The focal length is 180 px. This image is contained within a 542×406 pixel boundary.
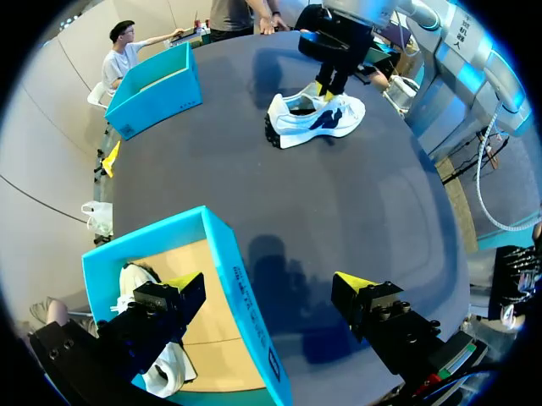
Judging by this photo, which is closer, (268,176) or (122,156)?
(268,176)

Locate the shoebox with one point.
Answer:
(247, 297)

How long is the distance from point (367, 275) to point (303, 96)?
1.359ft

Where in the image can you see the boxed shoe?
[161,374]

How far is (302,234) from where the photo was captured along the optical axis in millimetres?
340

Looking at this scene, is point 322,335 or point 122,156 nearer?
point 322,335

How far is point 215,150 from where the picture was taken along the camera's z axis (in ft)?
1.327

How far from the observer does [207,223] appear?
8.05 inches

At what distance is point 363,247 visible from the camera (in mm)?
328

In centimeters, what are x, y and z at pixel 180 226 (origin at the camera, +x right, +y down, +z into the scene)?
(-12.3, 2.7, 22.6)

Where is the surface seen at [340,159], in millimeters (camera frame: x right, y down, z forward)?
(169, -113, 392)

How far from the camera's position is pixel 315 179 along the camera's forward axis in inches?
14.80

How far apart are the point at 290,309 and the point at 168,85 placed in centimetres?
61.9

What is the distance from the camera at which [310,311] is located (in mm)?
293

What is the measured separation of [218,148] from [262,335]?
0.402 metres

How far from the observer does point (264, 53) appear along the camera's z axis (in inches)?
22.77

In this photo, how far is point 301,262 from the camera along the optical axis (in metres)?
0.323

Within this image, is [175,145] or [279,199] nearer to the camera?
[279,199]

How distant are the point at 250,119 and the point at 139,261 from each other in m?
0.450
